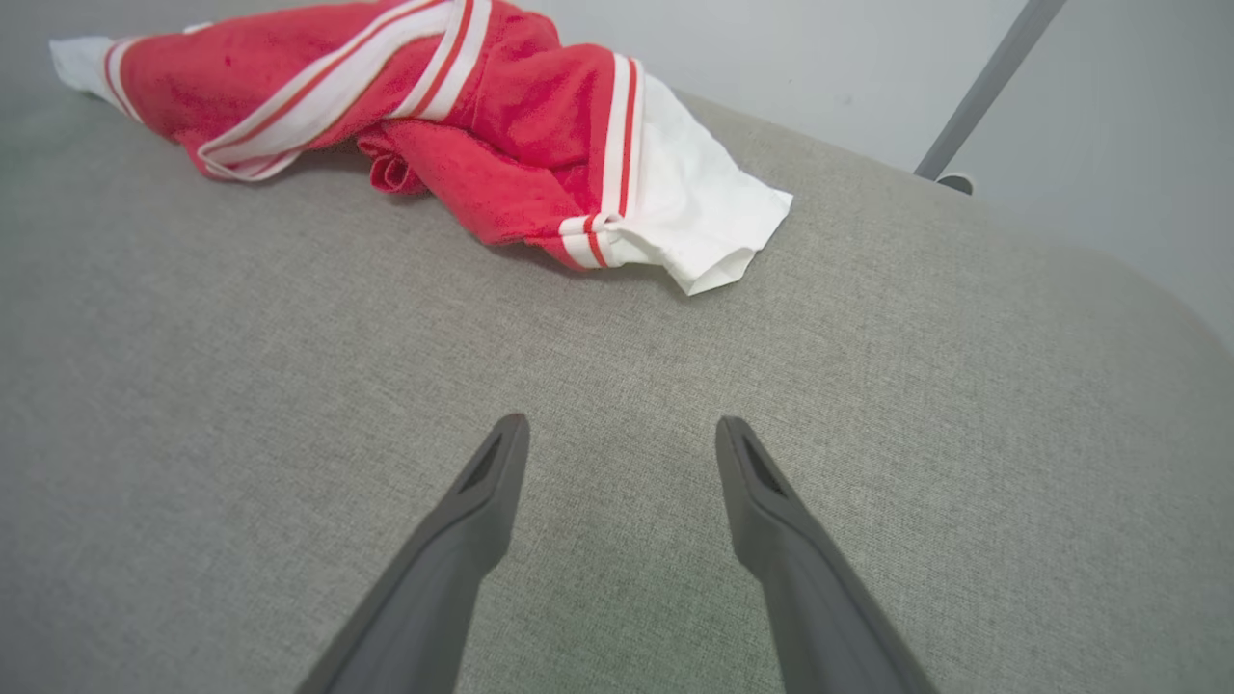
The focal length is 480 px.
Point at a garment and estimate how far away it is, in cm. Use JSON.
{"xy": [462, 106], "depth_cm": 22.1}
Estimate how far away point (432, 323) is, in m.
0.217
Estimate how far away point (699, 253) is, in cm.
22.0
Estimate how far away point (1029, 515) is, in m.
0.204
